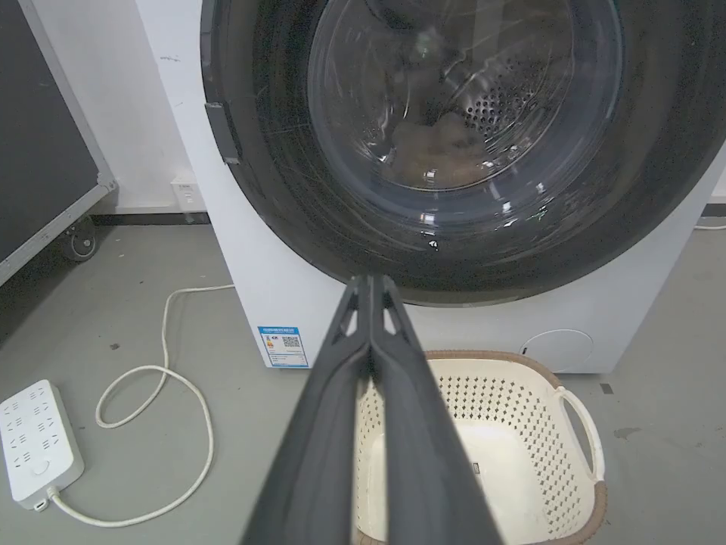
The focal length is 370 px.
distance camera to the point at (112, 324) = 87.9 cm
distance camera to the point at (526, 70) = 37.1 cm
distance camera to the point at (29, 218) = 86.7 cm
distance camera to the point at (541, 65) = 36.4 cm
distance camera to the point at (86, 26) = 86.4 cm
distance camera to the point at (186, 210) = 117.0 cm
